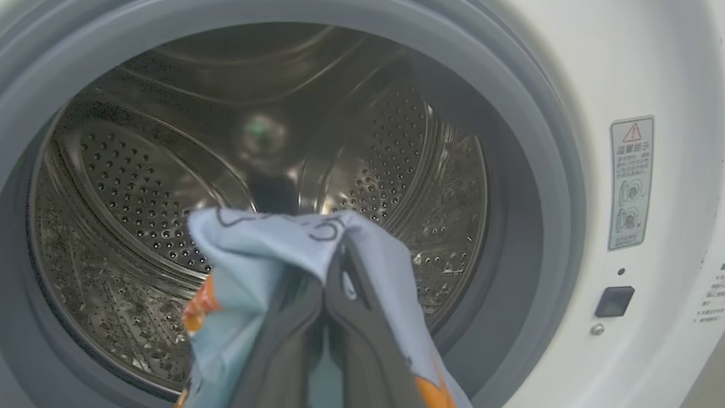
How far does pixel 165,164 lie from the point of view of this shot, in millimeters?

~516 mm.

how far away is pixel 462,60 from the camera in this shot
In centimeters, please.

~17.6 cm.

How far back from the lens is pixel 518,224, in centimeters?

~26.5 cm.

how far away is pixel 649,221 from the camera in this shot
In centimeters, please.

~25.8 cm.

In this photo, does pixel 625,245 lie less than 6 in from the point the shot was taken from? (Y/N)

N.

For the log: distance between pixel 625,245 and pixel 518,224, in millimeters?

~64 mm.

